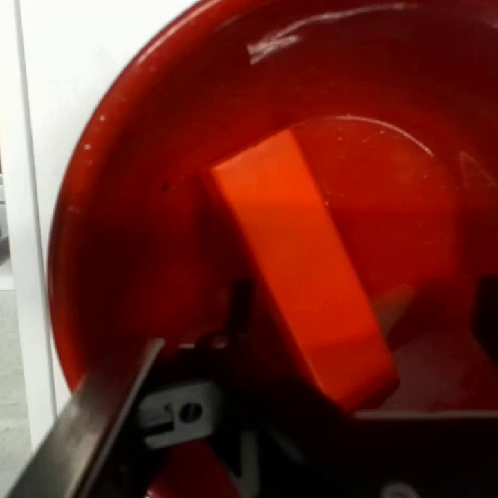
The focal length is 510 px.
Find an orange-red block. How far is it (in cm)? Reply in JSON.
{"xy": [263, 182], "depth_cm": 14.2}
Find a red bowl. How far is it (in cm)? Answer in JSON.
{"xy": [469, 108], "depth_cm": 14.1}
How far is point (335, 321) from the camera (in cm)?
15.3
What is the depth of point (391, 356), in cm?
16.4
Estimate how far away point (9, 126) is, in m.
0.157
